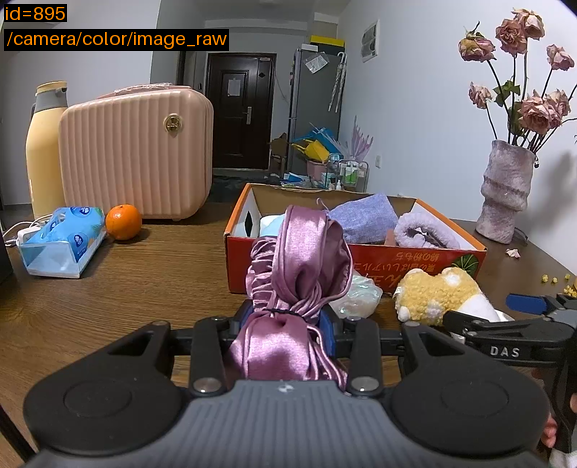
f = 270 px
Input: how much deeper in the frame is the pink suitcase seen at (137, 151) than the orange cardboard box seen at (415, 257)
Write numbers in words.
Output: Eleven centimetres.
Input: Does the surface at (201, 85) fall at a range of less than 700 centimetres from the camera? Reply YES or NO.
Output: YES.
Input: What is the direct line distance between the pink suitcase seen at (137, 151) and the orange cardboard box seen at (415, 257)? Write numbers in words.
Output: Forty-four centimetres.
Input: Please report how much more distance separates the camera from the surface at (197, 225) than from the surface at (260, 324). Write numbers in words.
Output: Thirty-five centimetres.
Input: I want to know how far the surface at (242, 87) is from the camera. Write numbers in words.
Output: Four hundred three centimetres.
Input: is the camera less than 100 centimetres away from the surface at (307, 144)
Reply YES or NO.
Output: NO.
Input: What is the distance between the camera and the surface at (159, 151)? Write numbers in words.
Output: Thirty-nine centimetres.
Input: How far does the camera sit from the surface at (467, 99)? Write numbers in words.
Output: Eighty-two centimetres.
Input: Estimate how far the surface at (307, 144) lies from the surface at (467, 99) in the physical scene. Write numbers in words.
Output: One hundred ninety-seven centimetres.
